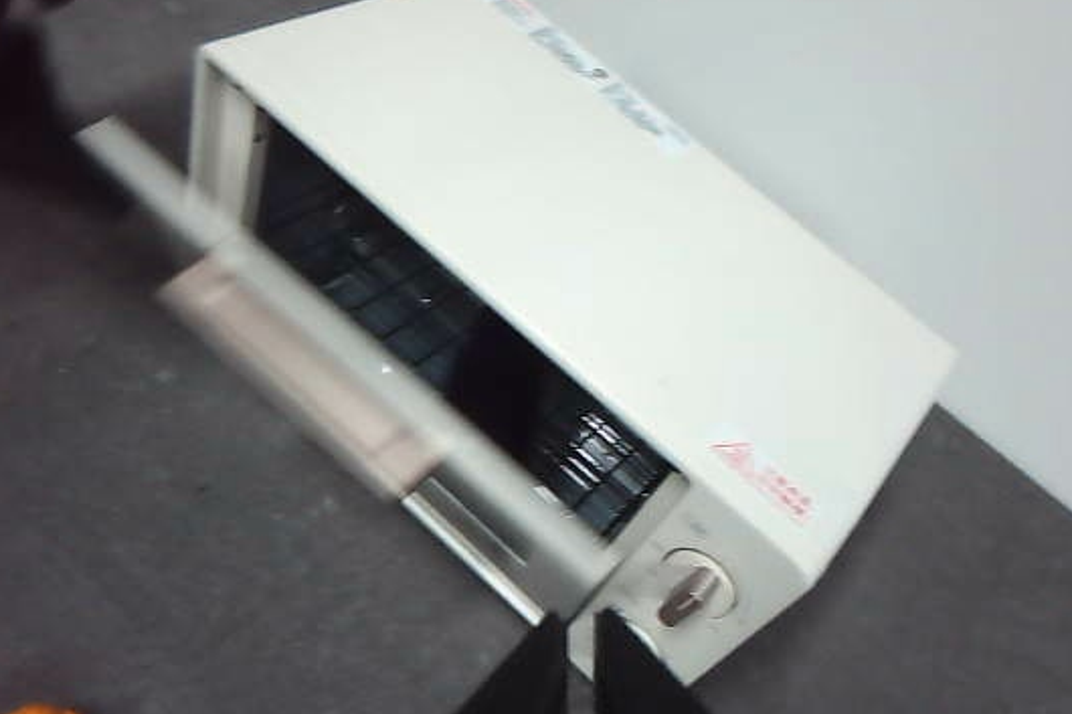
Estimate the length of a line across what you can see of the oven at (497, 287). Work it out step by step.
Actual span: about 35.5 cm
Opposite edges: (204, 46), (830, 562)
Span in the image = sqrt((830 - 204)^2 + (562 - 46)^2) = 811 px
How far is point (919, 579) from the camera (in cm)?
67.8
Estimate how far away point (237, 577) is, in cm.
48.7
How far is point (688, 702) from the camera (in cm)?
9.3
